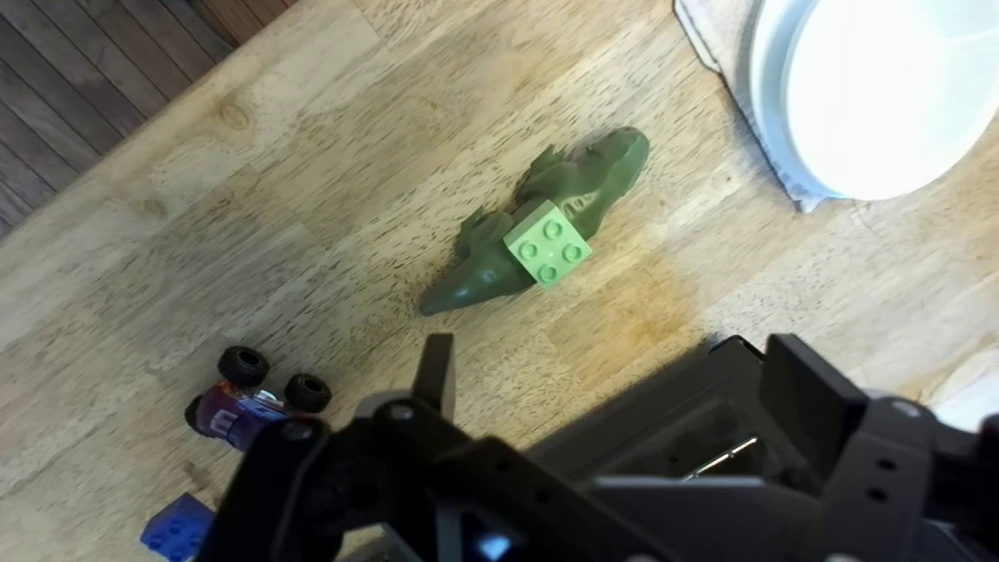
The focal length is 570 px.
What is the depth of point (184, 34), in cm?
108.2
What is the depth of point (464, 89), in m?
0.322
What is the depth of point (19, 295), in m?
0.318
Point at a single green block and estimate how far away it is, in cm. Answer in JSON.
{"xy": [549, 243], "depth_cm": 28.8}
